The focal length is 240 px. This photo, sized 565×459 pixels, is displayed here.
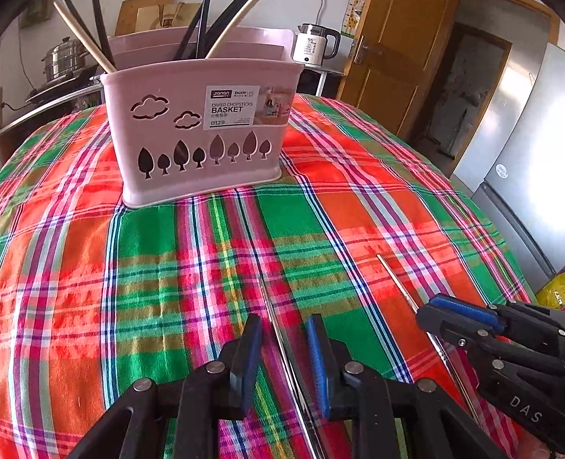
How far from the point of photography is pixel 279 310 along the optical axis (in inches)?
5.14

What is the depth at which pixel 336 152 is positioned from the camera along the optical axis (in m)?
0.286

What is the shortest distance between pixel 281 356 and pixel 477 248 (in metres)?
0.258

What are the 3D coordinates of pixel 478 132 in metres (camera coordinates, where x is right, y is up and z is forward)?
(2.078, 1.134, 1.828)

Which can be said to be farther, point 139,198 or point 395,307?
point 139,198

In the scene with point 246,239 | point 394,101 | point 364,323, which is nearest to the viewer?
point 364,323

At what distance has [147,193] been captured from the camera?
0.168 meters

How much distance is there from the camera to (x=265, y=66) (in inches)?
5.54

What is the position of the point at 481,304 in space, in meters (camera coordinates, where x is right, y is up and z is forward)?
(0.183, -0.062, 0.160)

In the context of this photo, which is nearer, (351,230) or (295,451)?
(295,451)

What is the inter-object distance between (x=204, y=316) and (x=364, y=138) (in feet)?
1.144

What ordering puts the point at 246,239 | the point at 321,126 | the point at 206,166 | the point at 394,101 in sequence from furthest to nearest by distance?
the point at 394,101 > the point at 321,126 > the point at 206,166 > the point at 246,239

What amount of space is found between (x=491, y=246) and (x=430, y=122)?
331.4 centimetres

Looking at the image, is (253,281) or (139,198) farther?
(139,198)

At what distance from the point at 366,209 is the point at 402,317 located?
0.105m

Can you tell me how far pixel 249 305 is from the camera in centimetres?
12.8

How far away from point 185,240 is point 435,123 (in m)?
3.647

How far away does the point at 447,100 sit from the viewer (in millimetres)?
2420

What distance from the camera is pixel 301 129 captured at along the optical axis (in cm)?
32.6

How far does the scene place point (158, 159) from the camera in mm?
157

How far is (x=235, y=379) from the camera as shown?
0.220ft

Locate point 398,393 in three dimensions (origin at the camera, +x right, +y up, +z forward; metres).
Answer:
(0.037, -0.050, 0.056)

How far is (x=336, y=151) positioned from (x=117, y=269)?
267 millimetres
